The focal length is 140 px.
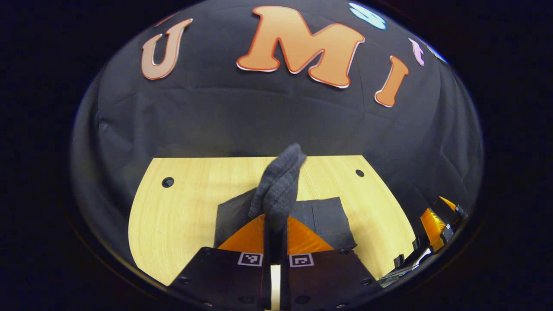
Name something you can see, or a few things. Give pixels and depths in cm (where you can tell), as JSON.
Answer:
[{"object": "jeans", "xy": [281, 185]}, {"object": "worktop", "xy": [173, 215], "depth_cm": 33.7}]

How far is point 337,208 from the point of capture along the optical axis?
0.454 m

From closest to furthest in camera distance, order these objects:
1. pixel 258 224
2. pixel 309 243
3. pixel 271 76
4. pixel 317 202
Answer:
pixel 309 243 < pixel 258 224 < pixel 271 76 < pixel 317 202

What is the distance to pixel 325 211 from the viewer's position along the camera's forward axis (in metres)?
0.438

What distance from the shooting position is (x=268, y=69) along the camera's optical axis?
1.005 feet

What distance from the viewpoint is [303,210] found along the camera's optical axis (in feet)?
1.407

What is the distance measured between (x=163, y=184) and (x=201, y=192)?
191 mm

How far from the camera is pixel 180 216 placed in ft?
1.136

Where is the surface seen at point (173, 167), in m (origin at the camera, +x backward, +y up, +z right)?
(-0.498, -0.043, -0.463)

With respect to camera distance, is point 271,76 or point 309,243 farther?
point 271,76

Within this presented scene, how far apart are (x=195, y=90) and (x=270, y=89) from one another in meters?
0.228

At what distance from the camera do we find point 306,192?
0.503 meters

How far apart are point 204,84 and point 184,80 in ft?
0.243

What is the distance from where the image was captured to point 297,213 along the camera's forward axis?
1.359ft

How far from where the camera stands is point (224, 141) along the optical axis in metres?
0.504

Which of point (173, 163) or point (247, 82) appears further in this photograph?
point (173, 163)

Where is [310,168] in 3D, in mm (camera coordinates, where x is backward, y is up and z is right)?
(-621, -50, 158)

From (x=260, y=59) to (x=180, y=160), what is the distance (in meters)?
0.576
